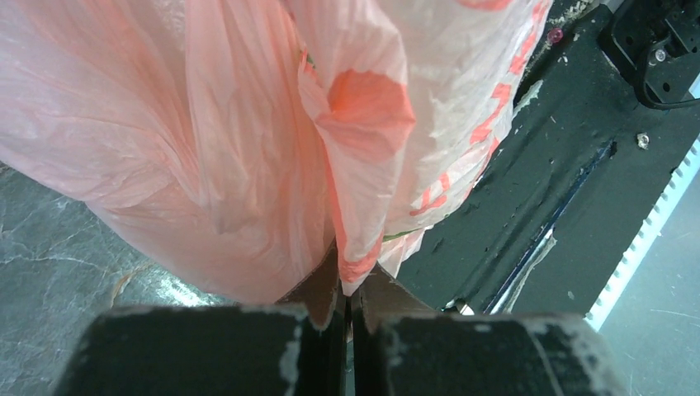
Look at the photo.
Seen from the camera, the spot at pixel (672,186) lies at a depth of 23.4 cm.
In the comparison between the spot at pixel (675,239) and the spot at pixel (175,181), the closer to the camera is the spot at pixel (175,181).
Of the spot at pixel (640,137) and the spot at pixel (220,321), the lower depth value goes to the spot at pixel (220,321).
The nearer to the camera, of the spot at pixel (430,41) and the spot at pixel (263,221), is the spot at pixel (430,41).
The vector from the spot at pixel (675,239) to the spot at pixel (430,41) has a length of 25.2 cm.
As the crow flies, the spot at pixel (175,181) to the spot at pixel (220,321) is 13.9 cm.
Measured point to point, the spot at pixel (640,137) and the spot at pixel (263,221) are 23.6 cm apart.
